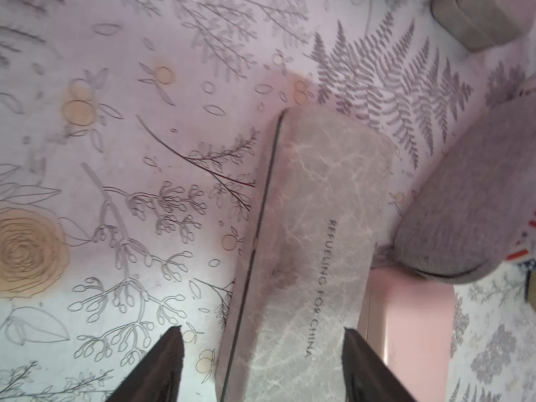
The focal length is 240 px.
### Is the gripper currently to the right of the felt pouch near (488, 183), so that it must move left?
No

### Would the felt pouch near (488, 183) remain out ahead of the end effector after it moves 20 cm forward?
No

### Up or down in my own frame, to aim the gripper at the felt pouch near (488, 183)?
Up

